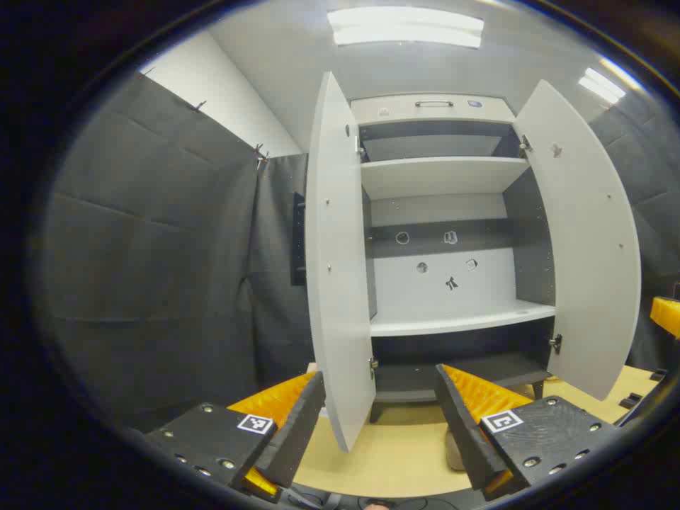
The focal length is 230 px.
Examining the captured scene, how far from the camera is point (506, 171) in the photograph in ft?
1.622

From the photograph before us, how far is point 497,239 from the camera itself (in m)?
0.650

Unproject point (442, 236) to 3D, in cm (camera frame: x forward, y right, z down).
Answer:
(70.8, 34.4, -7.2)

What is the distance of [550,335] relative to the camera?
0.365 m

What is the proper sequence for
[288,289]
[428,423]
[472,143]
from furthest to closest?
1. [288,289]
2. [472,143]
3. [428,423]

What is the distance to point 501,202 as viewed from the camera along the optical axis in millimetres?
656

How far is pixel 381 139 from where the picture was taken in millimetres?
659

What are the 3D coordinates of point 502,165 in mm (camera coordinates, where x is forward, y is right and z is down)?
(472, 448, -298)

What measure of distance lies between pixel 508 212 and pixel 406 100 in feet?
1.865

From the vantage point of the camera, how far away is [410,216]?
2.455ft

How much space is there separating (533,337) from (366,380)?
21.10 inches

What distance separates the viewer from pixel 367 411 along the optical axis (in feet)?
1.262

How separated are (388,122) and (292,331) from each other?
108.3 cm

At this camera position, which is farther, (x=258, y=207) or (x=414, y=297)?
(x=258, y=207)

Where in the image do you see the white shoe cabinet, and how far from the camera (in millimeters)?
(442, 178), 611 millimeters

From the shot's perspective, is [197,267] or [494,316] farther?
[197,267]

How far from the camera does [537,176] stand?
0.400 metres

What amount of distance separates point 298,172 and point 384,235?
0.775 m
